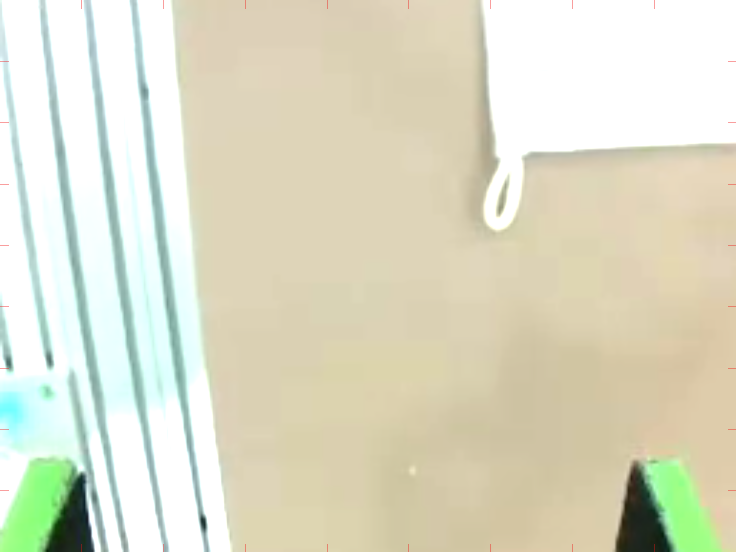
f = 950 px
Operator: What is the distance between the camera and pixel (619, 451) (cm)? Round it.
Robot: About 50 cm.
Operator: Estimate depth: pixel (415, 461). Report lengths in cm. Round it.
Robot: About 50 cm.
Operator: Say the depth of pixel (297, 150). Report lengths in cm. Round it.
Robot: About 46 cm.
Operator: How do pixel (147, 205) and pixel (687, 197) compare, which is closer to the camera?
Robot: Pixel (687, 197).
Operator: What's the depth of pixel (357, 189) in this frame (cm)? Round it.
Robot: About 46 cm.
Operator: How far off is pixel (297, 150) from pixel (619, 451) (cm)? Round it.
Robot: About 24 cm.
